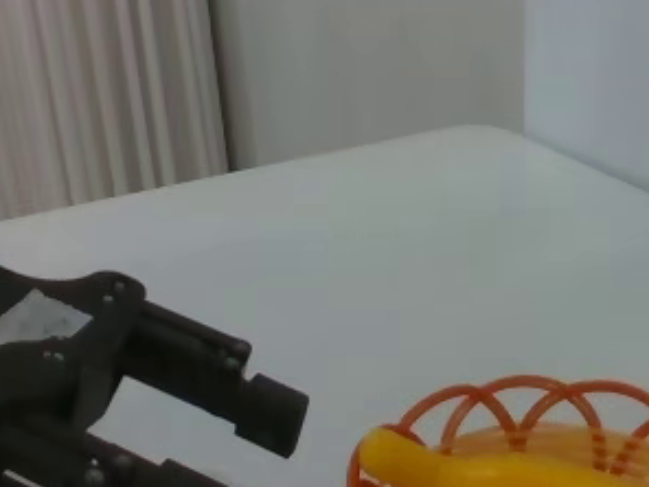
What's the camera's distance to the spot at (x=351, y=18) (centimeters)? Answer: 150.0 cm.
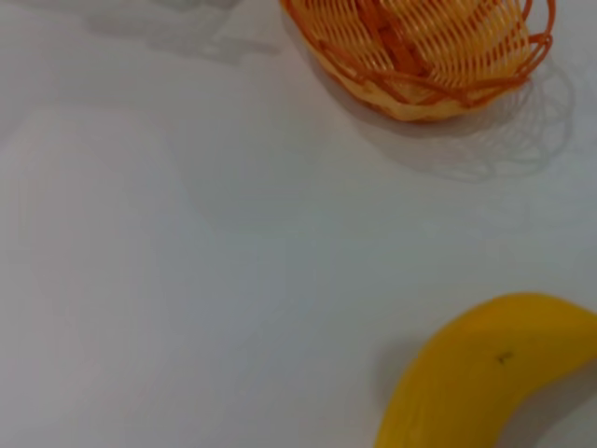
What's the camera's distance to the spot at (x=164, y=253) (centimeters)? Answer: 26.1 cm.
